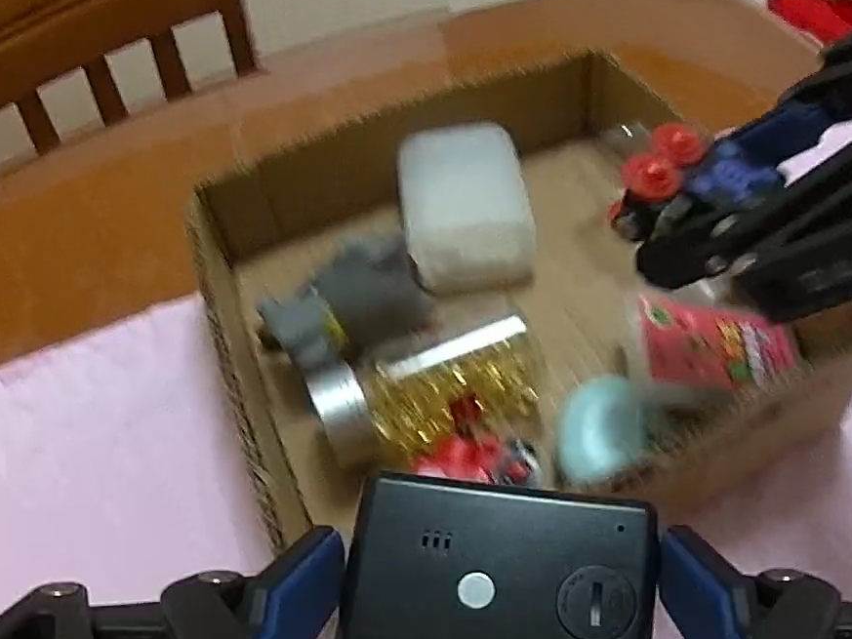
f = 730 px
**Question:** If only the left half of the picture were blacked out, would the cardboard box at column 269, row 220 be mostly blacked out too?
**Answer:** yes

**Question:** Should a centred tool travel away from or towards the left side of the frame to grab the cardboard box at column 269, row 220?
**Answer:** towards

